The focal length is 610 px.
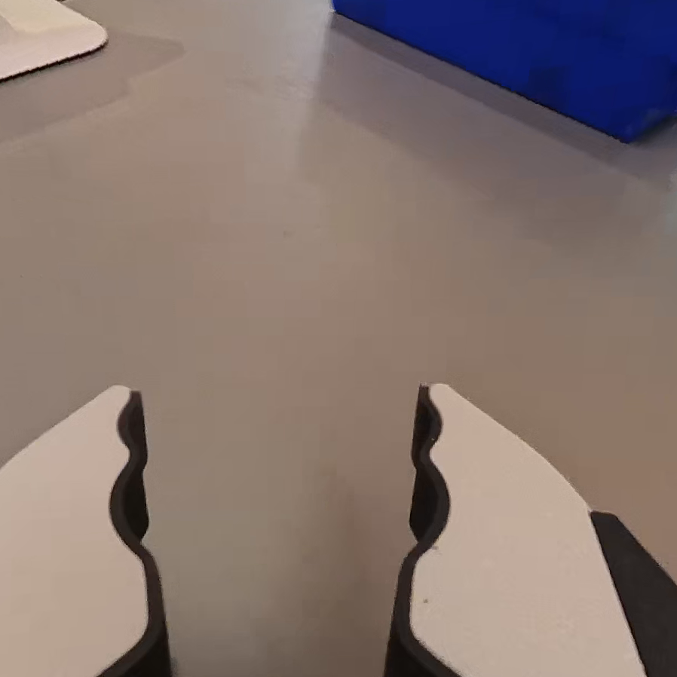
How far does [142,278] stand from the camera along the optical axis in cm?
28.8

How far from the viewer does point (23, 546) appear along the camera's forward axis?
76 mm

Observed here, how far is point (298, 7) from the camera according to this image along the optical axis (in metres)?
0.54

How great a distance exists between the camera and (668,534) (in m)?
0.22

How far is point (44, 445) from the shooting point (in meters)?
0.10

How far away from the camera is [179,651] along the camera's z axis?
16.9 centimetres

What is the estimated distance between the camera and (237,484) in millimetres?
214

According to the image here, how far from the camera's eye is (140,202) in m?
0.33
